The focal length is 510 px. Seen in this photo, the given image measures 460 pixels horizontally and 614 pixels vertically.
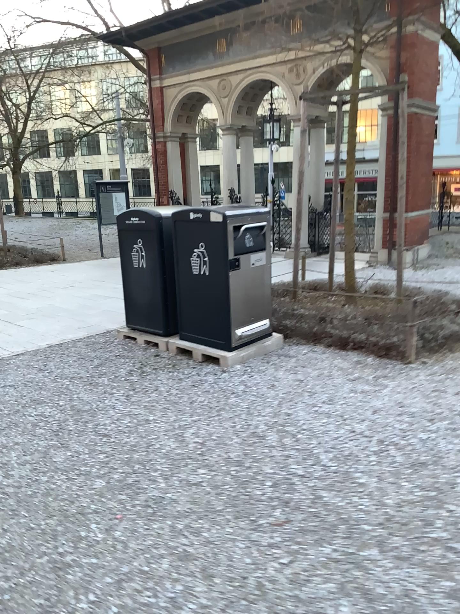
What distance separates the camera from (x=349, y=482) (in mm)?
2645

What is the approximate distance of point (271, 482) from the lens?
268 cm

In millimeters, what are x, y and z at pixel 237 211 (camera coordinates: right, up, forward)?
(71, 770, 4383)

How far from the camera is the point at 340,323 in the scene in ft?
15.7

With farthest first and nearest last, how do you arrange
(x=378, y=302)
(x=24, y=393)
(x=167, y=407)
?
1. (x=378, y=302)
2. (x=24, y=393)
3. (x=167, y=407)

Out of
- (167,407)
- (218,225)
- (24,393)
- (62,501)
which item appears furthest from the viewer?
(218,225)

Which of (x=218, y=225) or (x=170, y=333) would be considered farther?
(x=170, y=333)

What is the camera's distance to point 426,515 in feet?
7.70

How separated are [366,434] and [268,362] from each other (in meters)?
1.46

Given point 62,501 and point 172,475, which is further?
point 172,475

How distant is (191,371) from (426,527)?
2449 millimetres

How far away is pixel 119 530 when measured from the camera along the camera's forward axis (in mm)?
2334

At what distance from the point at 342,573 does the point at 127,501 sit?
3.64ft

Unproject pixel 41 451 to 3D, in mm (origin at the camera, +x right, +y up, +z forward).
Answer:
(-1137, -909, 3064)

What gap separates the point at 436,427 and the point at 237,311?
1898mm

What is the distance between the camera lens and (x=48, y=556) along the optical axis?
7.14ft

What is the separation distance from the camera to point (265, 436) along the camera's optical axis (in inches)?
126

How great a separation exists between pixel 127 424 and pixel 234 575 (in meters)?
1.58

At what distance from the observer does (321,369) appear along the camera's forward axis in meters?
4.29

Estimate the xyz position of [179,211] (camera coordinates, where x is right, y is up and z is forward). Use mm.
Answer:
(-455, 821, 4676)

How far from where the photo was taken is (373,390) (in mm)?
3826

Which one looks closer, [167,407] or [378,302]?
[167,407]

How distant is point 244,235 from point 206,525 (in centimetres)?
262
